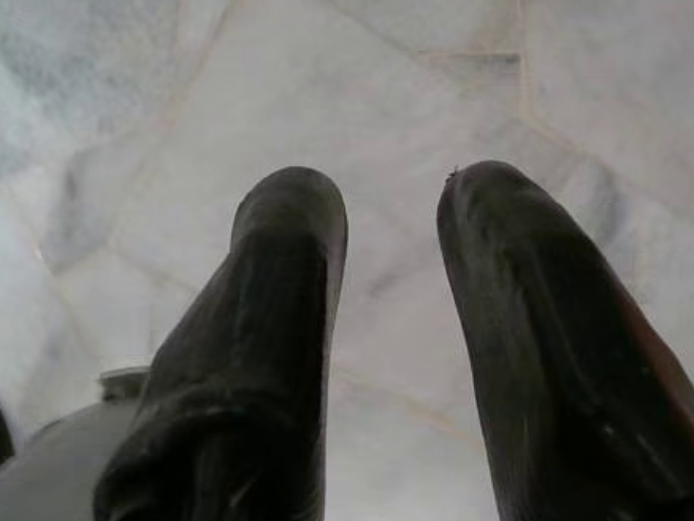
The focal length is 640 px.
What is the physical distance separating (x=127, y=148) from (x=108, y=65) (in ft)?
0.268

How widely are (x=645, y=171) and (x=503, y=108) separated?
184 mm

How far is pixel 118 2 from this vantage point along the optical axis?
2.060 ft

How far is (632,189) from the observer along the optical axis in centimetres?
69.8

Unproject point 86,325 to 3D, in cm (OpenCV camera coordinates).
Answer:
(-25.5, 6.3, 62.7)

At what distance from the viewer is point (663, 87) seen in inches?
27.65

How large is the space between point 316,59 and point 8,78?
0.971 ft

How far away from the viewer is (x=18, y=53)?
2.043 feet

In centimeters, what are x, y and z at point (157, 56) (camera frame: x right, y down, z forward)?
(-18.7, -20.1, 63.2)

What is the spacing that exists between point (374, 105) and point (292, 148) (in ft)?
0.314

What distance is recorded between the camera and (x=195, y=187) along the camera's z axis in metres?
0.635

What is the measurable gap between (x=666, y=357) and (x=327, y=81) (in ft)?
1.950

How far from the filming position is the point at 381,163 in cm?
65.3

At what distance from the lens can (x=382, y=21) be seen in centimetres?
65.3

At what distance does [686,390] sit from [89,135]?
0.632 meters

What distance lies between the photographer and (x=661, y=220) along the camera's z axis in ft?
2.316

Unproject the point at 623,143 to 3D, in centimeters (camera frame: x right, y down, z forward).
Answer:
(30.8, -13.1, 69.4)

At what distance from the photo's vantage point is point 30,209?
62.5cm
